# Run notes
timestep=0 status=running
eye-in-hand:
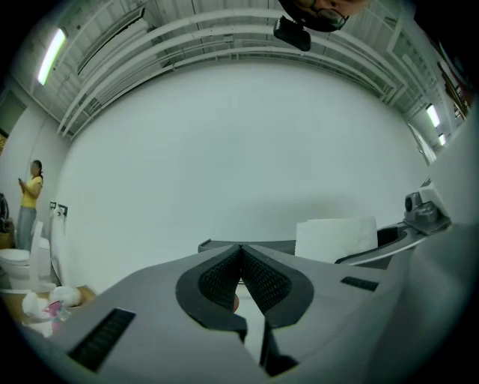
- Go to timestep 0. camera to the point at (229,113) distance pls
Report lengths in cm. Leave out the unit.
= 48.8
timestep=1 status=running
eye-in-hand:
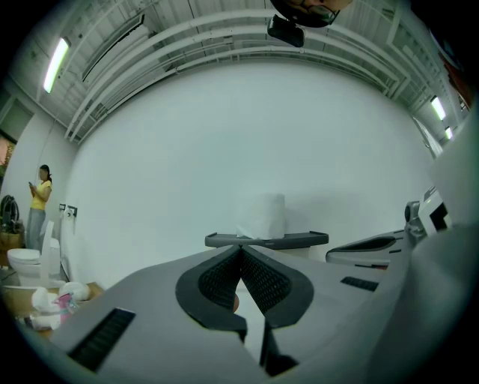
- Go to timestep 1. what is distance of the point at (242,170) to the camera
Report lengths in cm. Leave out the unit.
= 40.1
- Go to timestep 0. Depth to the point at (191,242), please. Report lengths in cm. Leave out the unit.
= 45.7
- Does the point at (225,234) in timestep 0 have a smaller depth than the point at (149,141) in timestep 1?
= yes
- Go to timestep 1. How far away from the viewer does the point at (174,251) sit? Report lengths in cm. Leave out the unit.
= 33.6
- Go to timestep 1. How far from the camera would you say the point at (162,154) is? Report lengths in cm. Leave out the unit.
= 48.5
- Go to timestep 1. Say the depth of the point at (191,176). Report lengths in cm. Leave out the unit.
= 42.1
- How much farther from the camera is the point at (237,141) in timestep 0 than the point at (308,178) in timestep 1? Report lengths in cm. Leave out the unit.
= 10.0
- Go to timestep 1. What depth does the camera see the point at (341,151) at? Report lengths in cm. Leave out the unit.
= 38.1
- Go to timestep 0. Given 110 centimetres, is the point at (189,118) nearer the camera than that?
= yes
